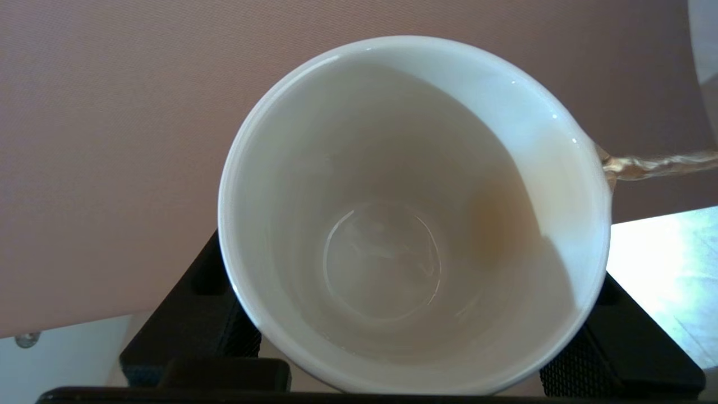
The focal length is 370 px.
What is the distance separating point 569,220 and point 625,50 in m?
0.326

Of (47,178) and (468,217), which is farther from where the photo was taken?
(47,178)

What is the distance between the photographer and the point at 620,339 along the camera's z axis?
74 millimetres

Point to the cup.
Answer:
(404, 224)

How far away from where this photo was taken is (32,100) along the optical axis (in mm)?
264

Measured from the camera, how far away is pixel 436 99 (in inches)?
3.98

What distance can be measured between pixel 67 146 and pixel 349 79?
305mm

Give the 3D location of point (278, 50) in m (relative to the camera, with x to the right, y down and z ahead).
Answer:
(-0.060, -0.117, 0.270)

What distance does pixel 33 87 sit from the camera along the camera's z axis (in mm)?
258

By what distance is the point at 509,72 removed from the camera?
8.5 cm

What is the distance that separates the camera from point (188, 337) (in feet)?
0.234

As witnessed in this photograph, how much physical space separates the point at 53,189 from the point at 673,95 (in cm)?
58.0

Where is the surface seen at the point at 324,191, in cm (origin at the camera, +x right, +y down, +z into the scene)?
(-1.2, -0.6, 12.5)

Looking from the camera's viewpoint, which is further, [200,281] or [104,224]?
[104,224]

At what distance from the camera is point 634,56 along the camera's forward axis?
0.321 m

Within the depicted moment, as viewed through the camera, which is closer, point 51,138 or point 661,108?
point 51,138

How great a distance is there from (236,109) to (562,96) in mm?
292

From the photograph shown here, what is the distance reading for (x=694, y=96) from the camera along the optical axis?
35.8cm
